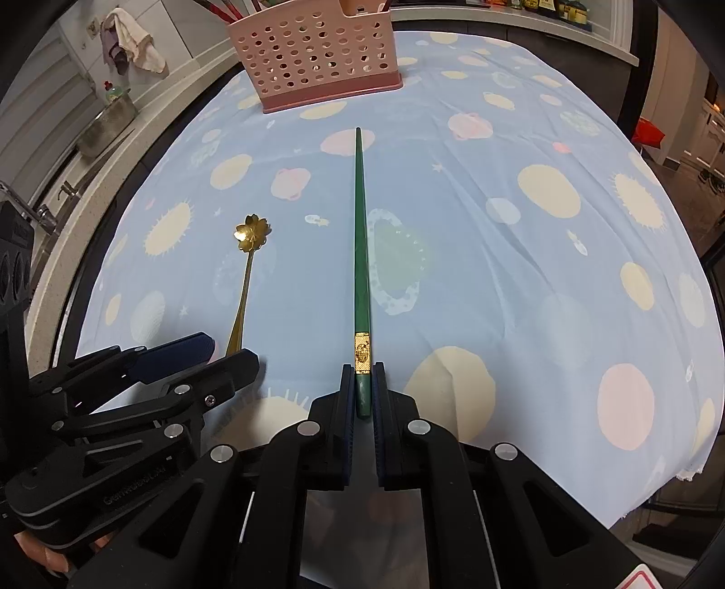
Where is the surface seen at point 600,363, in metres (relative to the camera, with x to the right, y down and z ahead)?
(0.125, 0.031, 0.107)

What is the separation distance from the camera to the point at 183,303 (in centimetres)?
17.8

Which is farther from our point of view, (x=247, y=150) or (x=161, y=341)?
(x=247, y=150)

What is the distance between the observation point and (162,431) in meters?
0.064

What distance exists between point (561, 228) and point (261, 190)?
8.95 inches

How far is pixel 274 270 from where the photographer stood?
0.561 feet

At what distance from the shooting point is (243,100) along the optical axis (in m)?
0.333

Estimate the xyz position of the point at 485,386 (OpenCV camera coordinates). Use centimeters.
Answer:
(5.7, 3.8, 11.8)

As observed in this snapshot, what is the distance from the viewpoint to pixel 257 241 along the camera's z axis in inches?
7.16

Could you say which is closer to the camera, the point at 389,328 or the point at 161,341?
the point at 389,328

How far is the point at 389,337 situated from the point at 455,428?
55 mm

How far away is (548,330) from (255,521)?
145mm

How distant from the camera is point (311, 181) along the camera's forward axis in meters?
0.201

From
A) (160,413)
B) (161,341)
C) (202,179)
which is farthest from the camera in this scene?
(202,179)

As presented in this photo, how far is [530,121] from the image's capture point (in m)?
0.195

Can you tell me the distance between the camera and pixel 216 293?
17.5 centimetres

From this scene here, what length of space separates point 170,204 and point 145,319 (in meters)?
0.141

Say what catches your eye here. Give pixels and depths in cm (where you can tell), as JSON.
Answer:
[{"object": "pink perforated utensil basket", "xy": [318, 54]}, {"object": "green chopstick", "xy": [360, 253], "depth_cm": 16.1}]
